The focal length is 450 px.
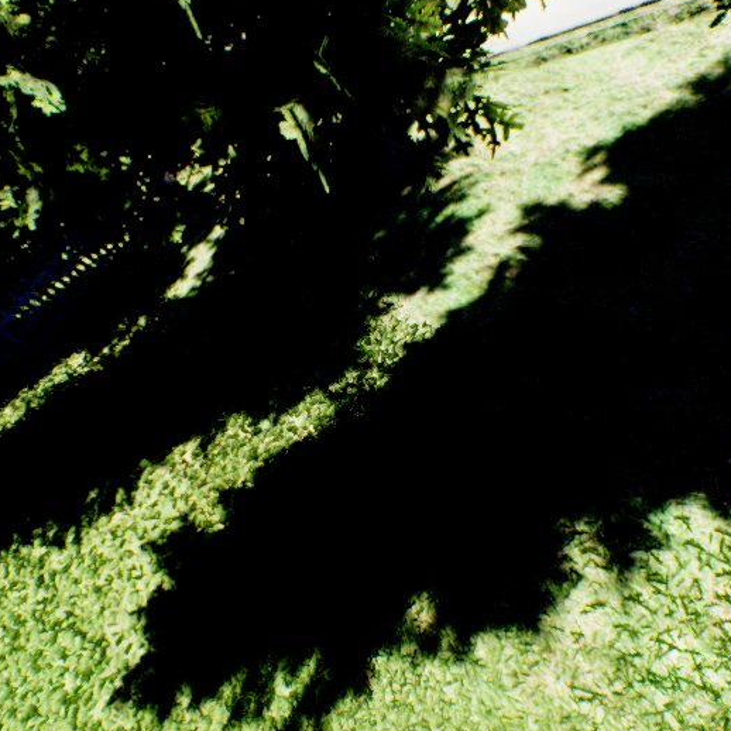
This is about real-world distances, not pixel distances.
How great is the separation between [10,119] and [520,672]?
9.88 meters

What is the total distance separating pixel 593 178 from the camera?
4.85 meters

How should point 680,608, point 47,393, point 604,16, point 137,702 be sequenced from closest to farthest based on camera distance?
point 680,608 → point 137,702 → point 604,16 → point 47,393

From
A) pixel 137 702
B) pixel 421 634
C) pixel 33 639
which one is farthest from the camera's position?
pixel 33 639

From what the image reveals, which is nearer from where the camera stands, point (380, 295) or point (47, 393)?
point (380, 295)

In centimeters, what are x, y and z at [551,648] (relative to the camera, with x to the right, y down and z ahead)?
(121, 184, 296)

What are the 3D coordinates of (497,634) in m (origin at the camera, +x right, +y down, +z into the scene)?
(0.91, 1.86, 3.15)

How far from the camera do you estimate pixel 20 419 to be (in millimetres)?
8750

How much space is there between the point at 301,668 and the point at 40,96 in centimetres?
793

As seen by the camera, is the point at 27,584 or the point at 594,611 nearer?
the point at 594,611

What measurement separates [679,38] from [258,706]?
7731 millimetres

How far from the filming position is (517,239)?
5046 mm

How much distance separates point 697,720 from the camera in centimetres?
249

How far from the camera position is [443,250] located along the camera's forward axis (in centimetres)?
556

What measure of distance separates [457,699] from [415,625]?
53cm

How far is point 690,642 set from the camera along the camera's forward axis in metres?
2.66

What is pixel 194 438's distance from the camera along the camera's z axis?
5.86m

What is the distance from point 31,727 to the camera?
4.62 meters

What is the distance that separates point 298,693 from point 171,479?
10.2 ft

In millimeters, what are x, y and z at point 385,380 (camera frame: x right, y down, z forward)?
(224, 159, 5051)

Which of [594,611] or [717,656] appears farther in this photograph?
[594,611]

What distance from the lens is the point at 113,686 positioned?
4.39 m

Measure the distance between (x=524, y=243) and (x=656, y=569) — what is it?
3346 mm
